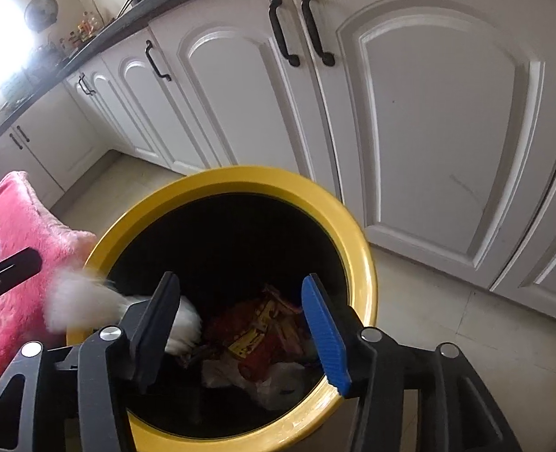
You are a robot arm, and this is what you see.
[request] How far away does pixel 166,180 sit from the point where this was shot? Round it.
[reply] 127cm
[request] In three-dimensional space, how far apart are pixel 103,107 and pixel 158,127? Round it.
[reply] 51cm
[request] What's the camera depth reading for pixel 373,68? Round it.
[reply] 33cm
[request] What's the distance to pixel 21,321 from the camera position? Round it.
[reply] 17cm
